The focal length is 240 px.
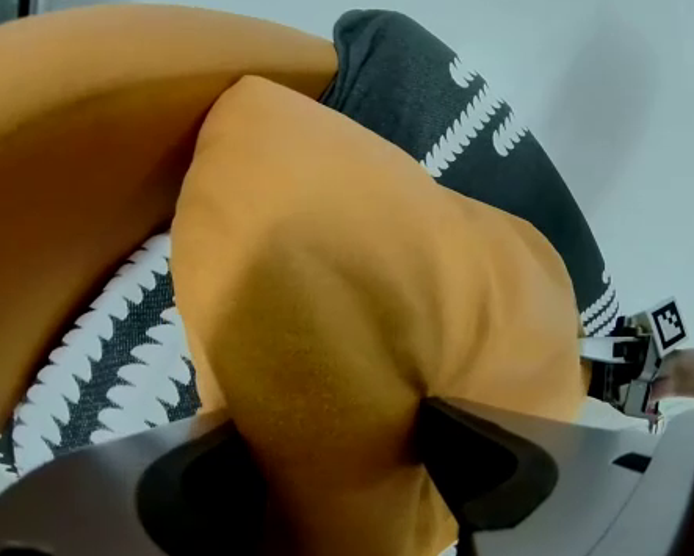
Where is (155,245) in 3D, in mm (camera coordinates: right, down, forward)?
(-169, -31, 175)

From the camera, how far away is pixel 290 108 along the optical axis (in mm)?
110

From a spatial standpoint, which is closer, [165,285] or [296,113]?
[296,113]

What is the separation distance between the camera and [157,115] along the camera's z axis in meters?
0.10

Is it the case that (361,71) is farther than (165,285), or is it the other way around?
(361,71)

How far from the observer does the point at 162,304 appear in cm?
15.1

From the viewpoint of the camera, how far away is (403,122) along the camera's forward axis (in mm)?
344

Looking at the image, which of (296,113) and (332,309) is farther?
(296,113)

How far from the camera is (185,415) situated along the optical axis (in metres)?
0.13

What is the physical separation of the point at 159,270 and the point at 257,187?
0.14 m

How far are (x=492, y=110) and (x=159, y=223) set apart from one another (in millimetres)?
495

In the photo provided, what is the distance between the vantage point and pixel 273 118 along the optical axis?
4.17 inches

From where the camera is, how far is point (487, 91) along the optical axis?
1.010 ft

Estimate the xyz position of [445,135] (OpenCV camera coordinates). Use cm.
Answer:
(16.3, -23.9, 34.6)

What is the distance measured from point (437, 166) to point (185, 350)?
0.43 meters

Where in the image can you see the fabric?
[347, 310]

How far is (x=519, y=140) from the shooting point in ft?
1.09

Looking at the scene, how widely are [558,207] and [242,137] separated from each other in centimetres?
56.1
